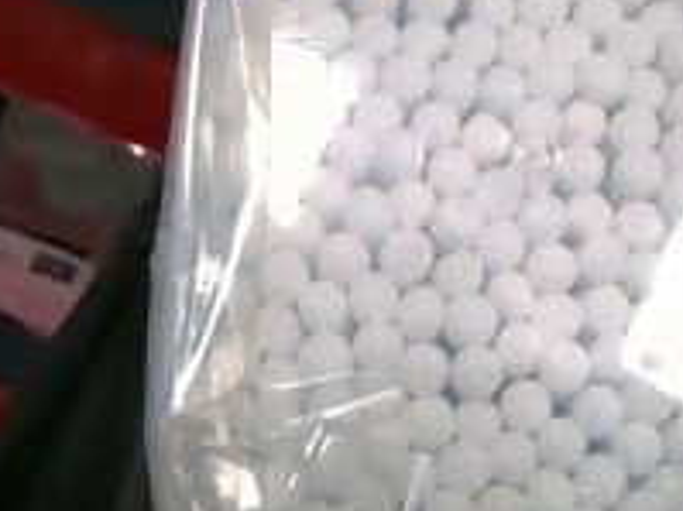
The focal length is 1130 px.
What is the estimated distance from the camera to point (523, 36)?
92 mm

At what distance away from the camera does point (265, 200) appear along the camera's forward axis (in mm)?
89

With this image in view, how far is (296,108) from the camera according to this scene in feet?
0.296

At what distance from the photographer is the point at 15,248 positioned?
0.734m

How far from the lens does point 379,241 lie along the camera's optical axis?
88 millimetres

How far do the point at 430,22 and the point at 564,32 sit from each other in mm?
11

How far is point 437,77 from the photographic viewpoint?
9.1 centimetres

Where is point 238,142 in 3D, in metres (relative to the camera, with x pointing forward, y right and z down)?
(0.090, -0.008, -0.009)

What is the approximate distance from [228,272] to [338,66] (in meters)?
0.019

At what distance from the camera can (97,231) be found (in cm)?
74.3

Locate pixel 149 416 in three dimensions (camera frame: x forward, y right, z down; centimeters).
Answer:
(8.7, -1.5, 1.2)

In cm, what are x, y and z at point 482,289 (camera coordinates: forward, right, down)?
(8.7, 1.1, 0.3)

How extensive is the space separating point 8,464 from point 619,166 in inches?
2.09

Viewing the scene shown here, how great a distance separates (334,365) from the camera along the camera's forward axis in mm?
86

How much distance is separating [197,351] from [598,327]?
0.100 feet

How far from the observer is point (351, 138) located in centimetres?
8.9
